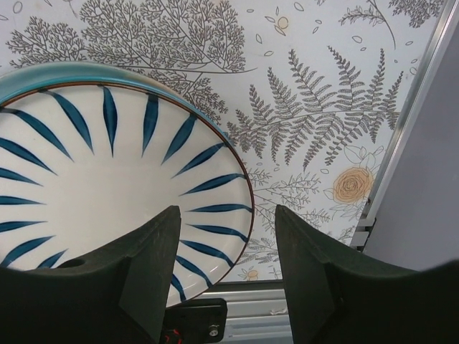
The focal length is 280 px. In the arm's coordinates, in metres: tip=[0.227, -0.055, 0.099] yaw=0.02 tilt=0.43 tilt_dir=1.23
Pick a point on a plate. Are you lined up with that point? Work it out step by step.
Plate: at (102, 150)
Going straight down, the gripper lands at: (215, 164)
Offset right in the picture ≈ -0.075 m
Offset up in the picture ≈ 0.015 m
Picture right, in the arm's axes = (cos(yaw), sin(yaw)) = (cos(0.02), sin(0.02)) = (1.000, 0.020)
Picture up, in the arm's axes = (-sin(yaw), cos(yaw)) = (-0.020, 1.000)
Move = offset right · picture right + offset up · picture up = -0.075 · (1.000, 0.020) + 0.015 · (-0.020, 1.000) = (-0.075, 0.013) m
New position = tip + move = (0.227, -0.055) + (-0.075, 0.013) = (0.152, -0.042) m
Distance to move = √((-0.075)² + 0.013²) = 0.076 m
Lined up (within 0.02 m)? 0.076 ≥ 0.02, so no
